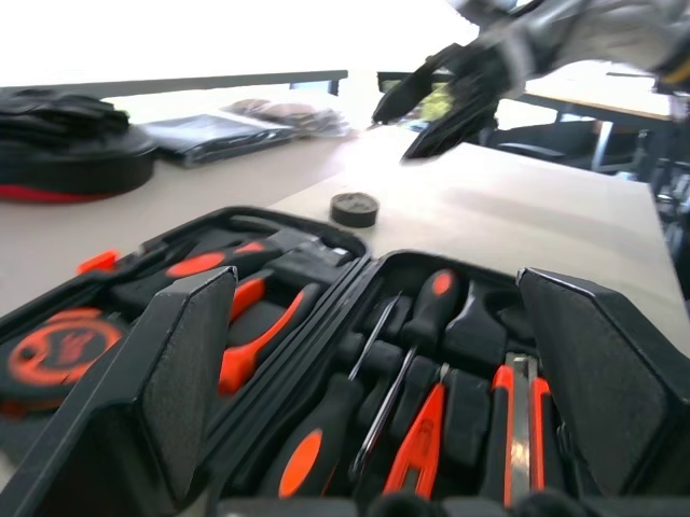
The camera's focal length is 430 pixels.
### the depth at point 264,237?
Roughly 13.4 in from the viewpoint.

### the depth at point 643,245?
Roughly 17.6 in from the viewpoint.

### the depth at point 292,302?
Roughly 10.7 in from the viewpoint.

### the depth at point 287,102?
Roughly 28.3 in from the viewpoint.

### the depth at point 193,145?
Roughly 21.0 in from the viewpoint.

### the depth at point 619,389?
Roughly 2.6 in from the viewpoint.

